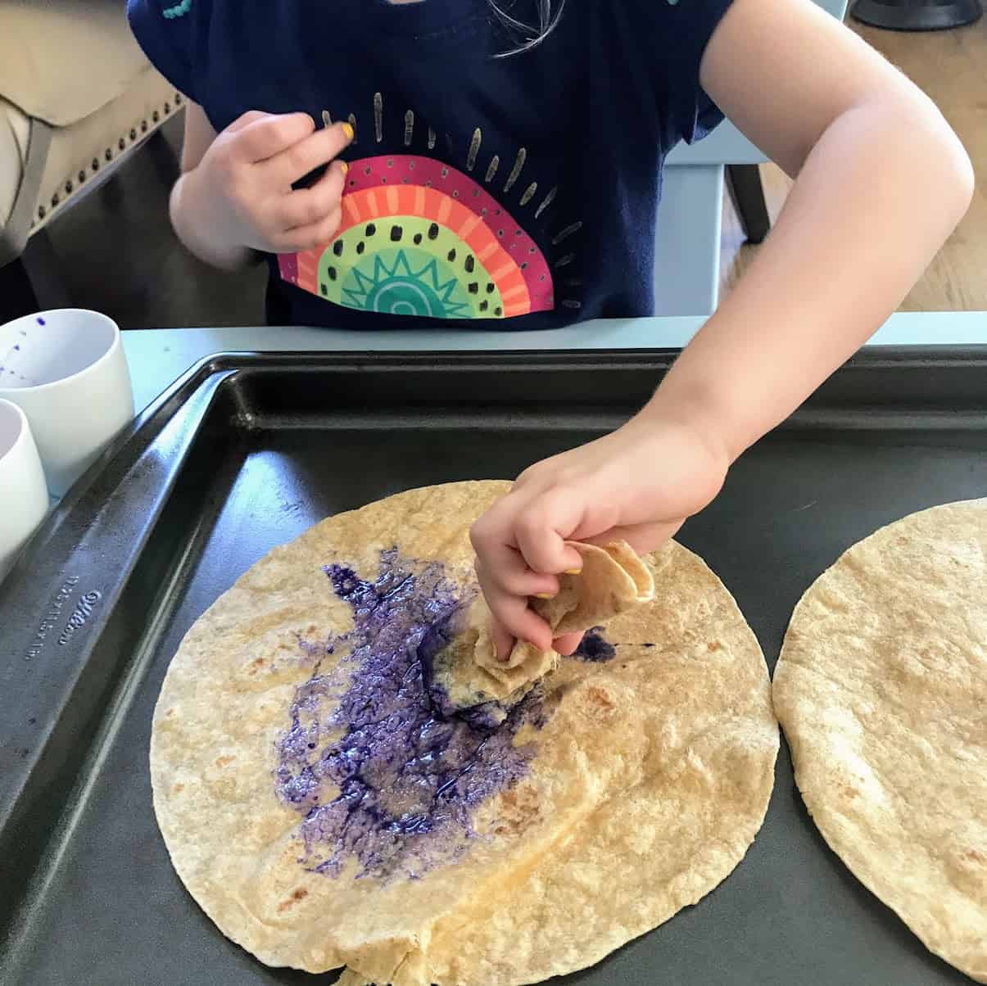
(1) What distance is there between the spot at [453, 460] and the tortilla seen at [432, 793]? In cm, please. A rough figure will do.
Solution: ~16 centimeters
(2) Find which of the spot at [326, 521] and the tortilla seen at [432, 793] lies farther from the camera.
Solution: The spot at [326, 521].
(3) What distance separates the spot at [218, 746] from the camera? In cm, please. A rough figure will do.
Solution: About 49 centimeters.
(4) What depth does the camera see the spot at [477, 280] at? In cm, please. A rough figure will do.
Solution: Its depth is about 61 centimeters.
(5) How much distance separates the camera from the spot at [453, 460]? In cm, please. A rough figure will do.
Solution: I'd say 58 centimeters.
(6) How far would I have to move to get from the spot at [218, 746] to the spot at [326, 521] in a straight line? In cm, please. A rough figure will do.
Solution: 11 centimeters or so.
